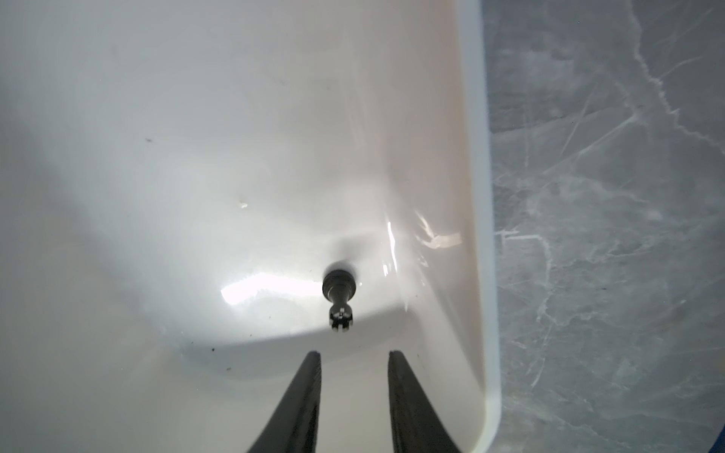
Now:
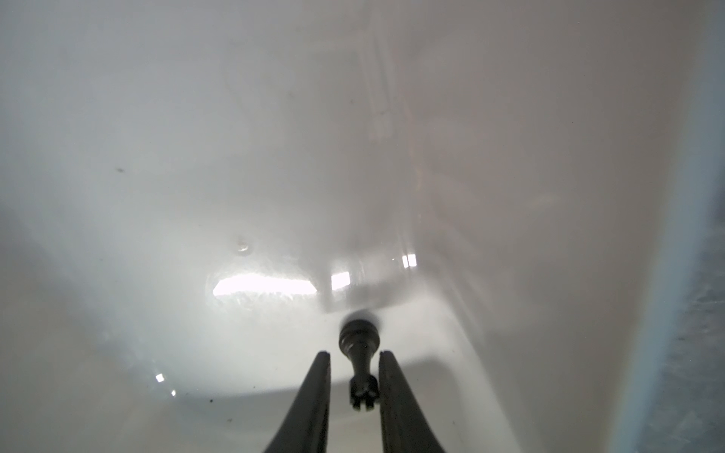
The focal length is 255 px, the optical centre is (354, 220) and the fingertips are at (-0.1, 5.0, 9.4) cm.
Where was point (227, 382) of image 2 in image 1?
[228, 331]
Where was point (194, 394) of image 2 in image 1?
[198, 343]
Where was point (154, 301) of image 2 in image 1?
[169, 255]
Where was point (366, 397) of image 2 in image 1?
[342, 320]
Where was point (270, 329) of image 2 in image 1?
[265, 279]
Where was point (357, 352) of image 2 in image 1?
[336, 291]
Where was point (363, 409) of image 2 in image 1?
[340, 329]
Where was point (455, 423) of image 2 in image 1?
[419, 355]
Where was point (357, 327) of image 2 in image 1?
[337, 274]
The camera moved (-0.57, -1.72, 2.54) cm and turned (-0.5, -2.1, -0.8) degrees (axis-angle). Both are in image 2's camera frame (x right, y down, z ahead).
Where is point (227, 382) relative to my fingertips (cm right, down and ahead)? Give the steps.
Same point in image 1: (228, 331)
Lens distortion: small
Without the rotation = (228, 331) rotated by (0.5, 2.1, 0.8) degrees = (238, 325)
Disparity in y = 325 - 382 = -57 px
Pixels from centre = 325 - 220 = 105 px
Depth = (focal length · move down - pixels from centre · move ahead) / disparity = (255 · (-1.72) - 105 · 2.54) / (-57) = (-438.6 - 266.7) / (-57) = -705.3 / (-57) = 12.4 cm
Right of the camera ≈ -6.2 cm
Down from the camera ≈ 7.4 cm
From the fingertips = (right, down, depth) - fingertips = (-6.2, 7.4, 12.4) - (-0.1, 5.0, 9.4) = (-6.1, 2.4, 3.0) cm
Between the fingers? no
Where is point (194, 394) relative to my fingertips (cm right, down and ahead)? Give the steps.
Same point in image 1: (198, 343)
Lens distortion: small
Without the rotation = (198, 343) rotated by (0.5, 2.1, 0.8) degrees = (210, 336)
Disparity in y = 336 - 394 = -58 px
Pixels from centre = 336 - 220 = 116 px
Depth = (focal length · move down - pixels from centre · move ahead) / disparity = (255 · (-1.72) - 116 · 2.54) / (-58) = (-438.6 - 294.64) / (-58) = -733.24 / (-58) = 12.6 cm
Right of the camera ≈ -7.9 cm
Down from the camera ≈ 8.1 cm
From the fingertips = (right, down, depth) - fingertips = (-7.9, 8.1, 12.6) - (-0.1, 5.0, 9.4) = (-7.8, 3.1, 3.2) cm
Between the fingers? no
